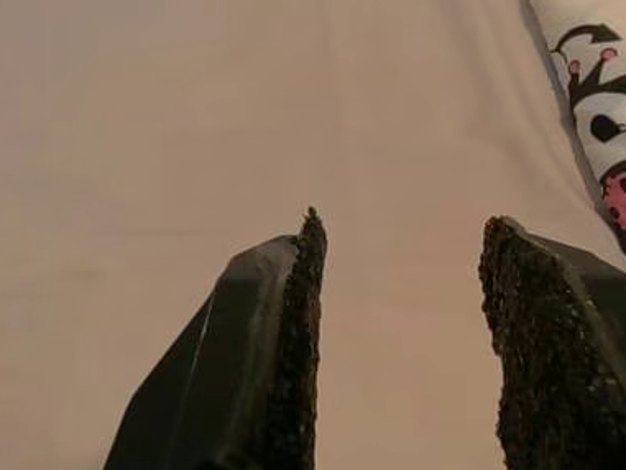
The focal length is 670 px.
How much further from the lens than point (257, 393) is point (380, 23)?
46.2 centimeters
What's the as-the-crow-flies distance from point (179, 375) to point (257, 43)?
46.2 centimeters
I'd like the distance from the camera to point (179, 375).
7.0 centimeters
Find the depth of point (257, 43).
50.2 centimeters
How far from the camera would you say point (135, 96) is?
46.1 centimeters
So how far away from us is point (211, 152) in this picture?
43.8 centimeters
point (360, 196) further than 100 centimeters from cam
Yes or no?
no
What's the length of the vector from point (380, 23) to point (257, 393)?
50.2 centimeters
